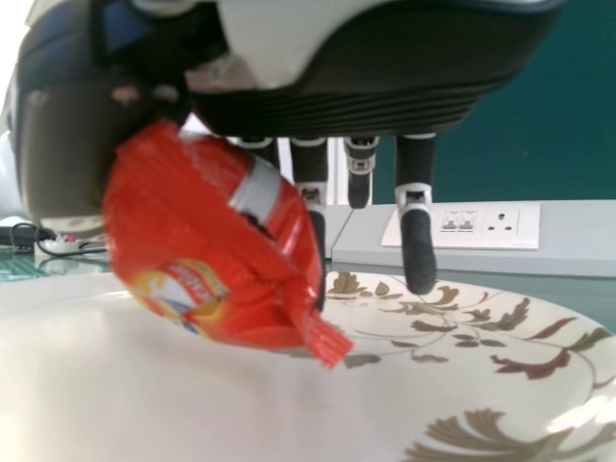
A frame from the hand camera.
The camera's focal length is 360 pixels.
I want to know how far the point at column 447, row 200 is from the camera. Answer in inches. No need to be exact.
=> 22 inches
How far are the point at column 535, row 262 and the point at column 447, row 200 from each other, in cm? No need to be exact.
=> 18 centimetres
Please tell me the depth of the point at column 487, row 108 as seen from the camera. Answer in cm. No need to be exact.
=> 50 centimetres
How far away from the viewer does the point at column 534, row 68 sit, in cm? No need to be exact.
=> 46 centimetres
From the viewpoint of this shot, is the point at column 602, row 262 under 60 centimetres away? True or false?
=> true
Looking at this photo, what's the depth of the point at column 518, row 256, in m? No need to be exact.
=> 0.41 metres
